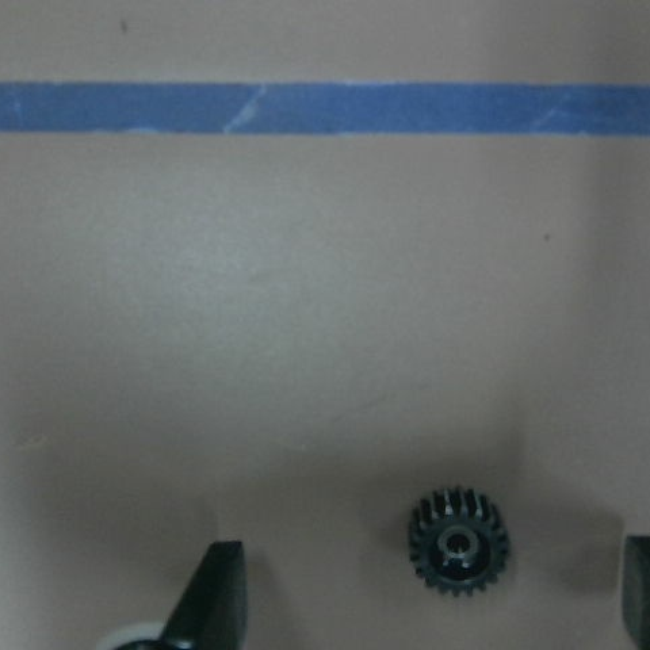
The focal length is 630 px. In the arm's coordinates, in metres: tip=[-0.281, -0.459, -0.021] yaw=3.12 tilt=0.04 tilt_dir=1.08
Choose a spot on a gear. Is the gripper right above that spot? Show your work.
Gear: at (457, 535)
Where the gripper would land: (430, 552)
Error right in the picture: about 0.006 m
Error up in the picture: about 0.014 m
Picture right, in the arm's axes = (cos(yaw), sin(yaw)) = (cos(3.12), sin(3.12)) = (-1.000, 0.022)
Picture up, in the arm's axes = (-sin(yaw), cos(yaw)) = (-0.022, -1.000)
Move = error right * picture right + error up * picture up = 0.006 * (-1.000, 0.022) + 0.014 * (-0.022, -1.000) = (-0.006, -0.014) m
Goal = tip + move = (-0.281, -0.459) + (-0.006, -0.014) = (-0.287, -0.473) m
Distance to move = sqrt((-0.006)^2 + (-0.014)^2) = 0.015 m
Lined up (within 0.02 m)? 0.015 < 0.02, so yes
